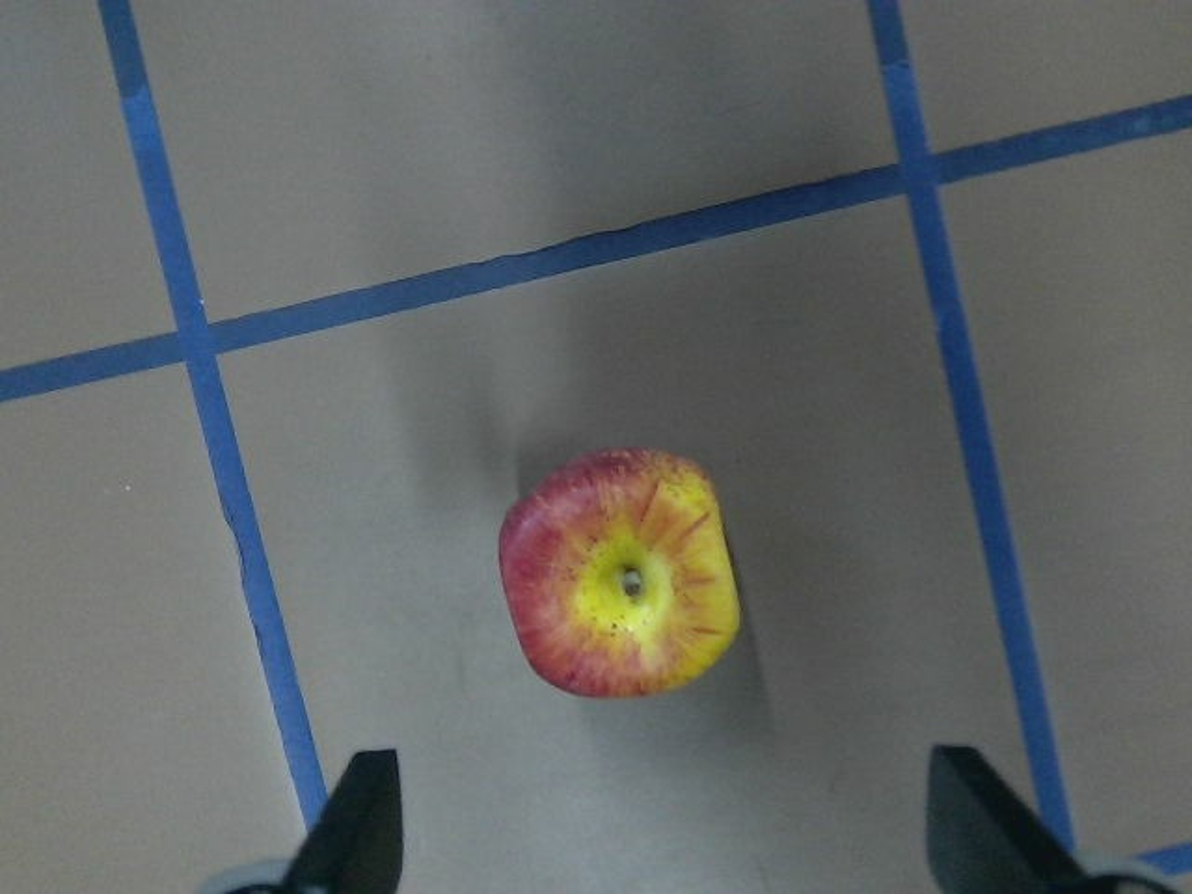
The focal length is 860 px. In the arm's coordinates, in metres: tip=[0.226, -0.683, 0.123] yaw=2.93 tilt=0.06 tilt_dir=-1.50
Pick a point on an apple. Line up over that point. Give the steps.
Apple: at (623, 574)
Going straight down, the gripper lands at: (652, 657)
Offset right in the image ≈ -0.008 m
Offset up in the image ≈ 0.021 m
Image right, in the arm's axes = (cos(yaw), sin(yaw)) = (cos(2.93), sin(2.93)) = (-0.978, 0.210)
Image up, in the arm's axes = (-sin(yaw), cos(yaw)) = (-0.210, -0.978)
Move = offset right × image right + offset up × image up = -0.008 × (-0.978, 0.210) + 0.021 × (-0.210, -0.978) = (0.003, -0.022) m
New position = tip + move = (0.226, -0.683) + (0.003, -0.022) = (0.229, -0.705) m
Distance to move = √(0.003² + (-0.022)²) = 0.022 m
Lined up already (within 0.02 m)? 0.022 ≥ 0.02, so no
